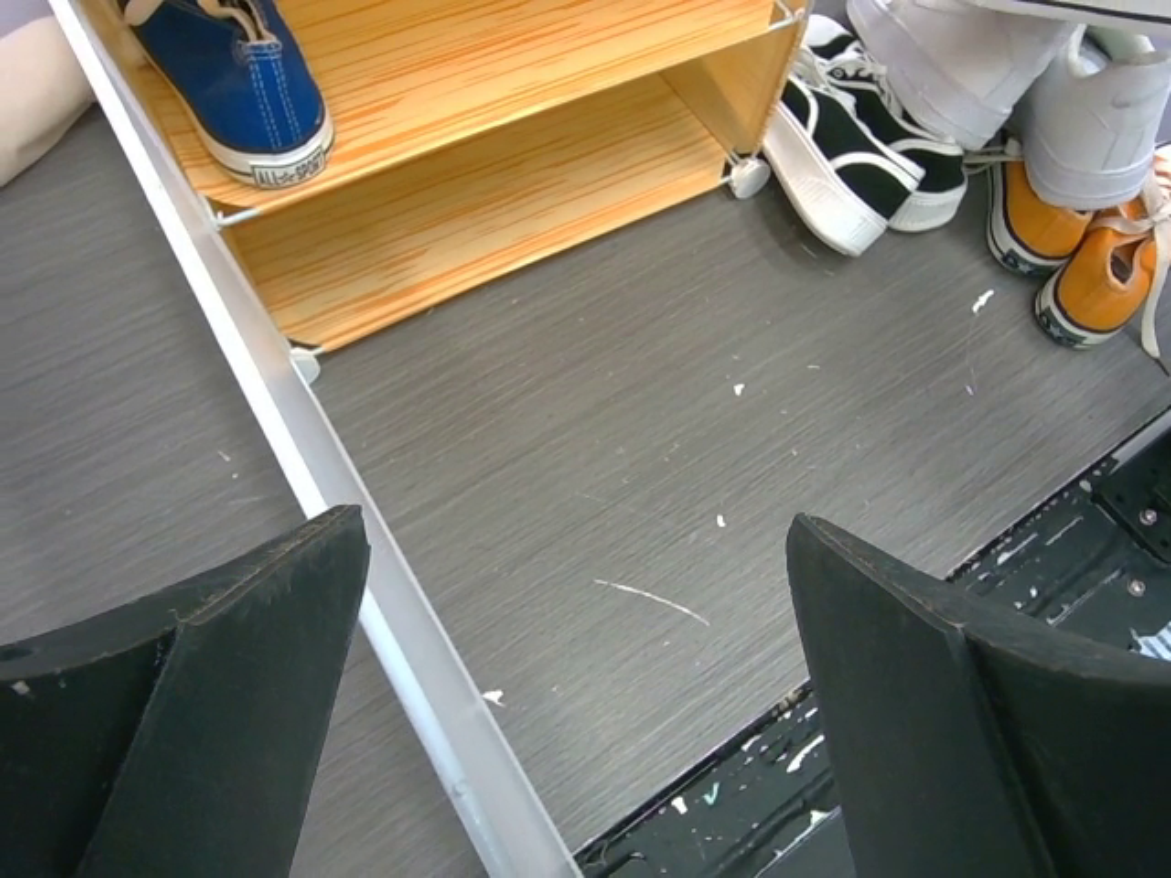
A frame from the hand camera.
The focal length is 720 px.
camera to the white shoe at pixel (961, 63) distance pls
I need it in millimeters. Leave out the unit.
536

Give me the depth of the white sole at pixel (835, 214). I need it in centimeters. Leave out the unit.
54.2

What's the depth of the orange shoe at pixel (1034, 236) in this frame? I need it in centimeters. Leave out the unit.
57.4

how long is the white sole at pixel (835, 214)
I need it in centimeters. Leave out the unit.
12.3

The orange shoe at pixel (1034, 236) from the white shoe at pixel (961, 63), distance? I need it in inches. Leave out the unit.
5.9

